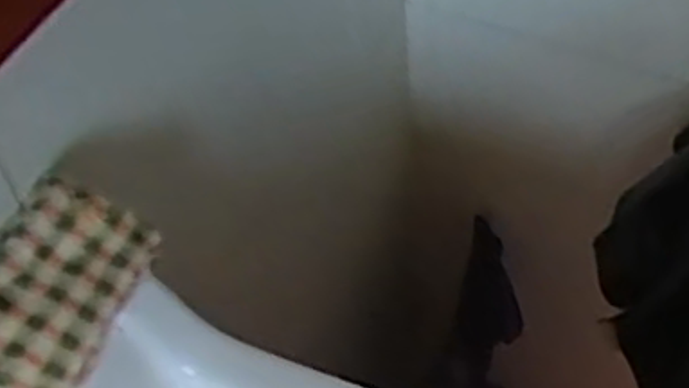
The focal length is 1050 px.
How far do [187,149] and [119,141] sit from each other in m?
0.055

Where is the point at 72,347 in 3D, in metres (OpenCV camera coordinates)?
(-0.115, 0.066, 0.466)

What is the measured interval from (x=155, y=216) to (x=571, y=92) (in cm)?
38.6

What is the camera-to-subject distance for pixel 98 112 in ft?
2.760

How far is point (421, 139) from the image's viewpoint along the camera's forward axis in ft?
3.105

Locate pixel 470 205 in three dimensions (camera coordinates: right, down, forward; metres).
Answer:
(0.124, 0.011, 1.037)

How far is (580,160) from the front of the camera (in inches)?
39.61

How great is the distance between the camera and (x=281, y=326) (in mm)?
1081

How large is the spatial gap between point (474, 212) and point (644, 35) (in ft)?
0.845

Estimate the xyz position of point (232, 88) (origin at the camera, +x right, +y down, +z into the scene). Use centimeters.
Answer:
(-8.5, -8.1, 83.4)

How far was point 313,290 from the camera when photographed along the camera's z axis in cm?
106.7

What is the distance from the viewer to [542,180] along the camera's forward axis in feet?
3.351

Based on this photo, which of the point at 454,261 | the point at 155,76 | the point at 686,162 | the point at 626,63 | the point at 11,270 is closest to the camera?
the point at 11,270

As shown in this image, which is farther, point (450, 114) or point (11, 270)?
point (450, 114)

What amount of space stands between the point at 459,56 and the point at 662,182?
0.809ft

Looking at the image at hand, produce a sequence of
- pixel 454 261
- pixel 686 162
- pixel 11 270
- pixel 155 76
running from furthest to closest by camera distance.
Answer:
pixel 454 261
pixel 155 76
pixel 686 162
pixel 11 270

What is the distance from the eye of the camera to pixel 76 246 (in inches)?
19.24

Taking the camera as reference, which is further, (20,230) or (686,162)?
(686,162)

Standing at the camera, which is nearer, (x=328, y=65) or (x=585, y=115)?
(x=328, y=65)

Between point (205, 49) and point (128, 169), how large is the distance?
0.162 m

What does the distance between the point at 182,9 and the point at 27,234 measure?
0.292m

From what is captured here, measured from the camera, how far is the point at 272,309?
1064mm

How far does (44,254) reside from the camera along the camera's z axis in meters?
0.481
